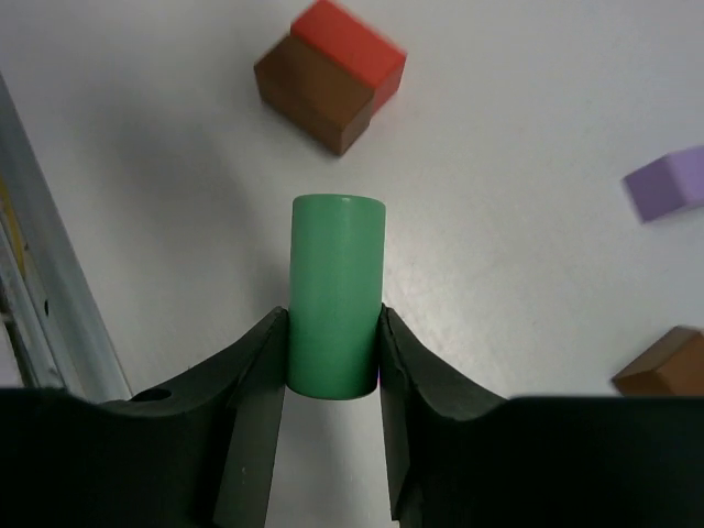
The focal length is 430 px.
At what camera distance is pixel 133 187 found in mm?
232

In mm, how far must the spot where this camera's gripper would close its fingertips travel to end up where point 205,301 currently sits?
98

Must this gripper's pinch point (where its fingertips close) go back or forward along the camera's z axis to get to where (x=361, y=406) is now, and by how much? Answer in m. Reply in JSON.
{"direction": "forward", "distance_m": 0.061}

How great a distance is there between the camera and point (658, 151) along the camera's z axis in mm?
257

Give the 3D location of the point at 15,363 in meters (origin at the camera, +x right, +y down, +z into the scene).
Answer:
(-0.160, 0.044, 0.203)

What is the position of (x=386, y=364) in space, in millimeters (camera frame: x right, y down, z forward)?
(9, 25, 115)

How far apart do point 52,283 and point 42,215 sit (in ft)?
0.128

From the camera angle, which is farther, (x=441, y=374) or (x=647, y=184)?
(x=647, y=184)

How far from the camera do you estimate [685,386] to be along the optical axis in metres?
0.198

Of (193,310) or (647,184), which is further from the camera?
(647,184)

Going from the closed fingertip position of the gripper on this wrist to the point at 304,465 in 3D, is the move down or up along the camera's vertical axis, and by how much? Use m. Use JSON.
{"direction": "down", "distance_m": 0.076}

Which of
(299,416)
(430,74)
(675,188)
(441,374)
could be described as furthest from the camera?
(430,74)

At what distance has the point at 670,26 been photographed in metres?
0.280

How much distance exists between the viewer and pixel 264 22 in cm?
26.3

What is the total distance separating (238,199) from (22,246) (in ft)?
0.380

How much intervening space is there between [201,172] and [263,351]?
0.162 metres

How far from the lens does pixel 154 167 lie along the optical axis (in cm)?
23.5

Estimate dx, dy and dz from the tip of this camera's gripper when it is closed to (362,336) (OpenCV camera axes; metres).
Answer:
(0.009, 0.003, -0.022)

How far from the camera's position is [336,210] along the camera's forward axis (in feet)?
0.409

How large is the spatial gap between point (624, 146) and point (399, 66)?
0.145 metres

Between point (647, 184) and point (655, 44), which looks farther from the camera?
point (655, 44)

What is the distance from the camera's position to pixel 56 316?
214mm

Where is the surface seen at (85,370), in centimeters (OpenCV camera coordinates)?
(-13.0, 4.8, 20.8)

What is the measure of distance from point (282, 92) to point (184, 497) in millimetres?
209

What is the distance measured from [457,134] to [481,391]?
202 millimetres

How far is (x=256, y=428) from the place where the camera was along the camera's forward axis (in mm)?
97

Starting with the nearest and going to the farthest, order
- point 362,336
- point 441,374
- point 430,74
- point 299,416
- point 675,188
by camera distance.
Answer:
point 441,374
point 362,336
point 299,416
point 675,188
point 430,74
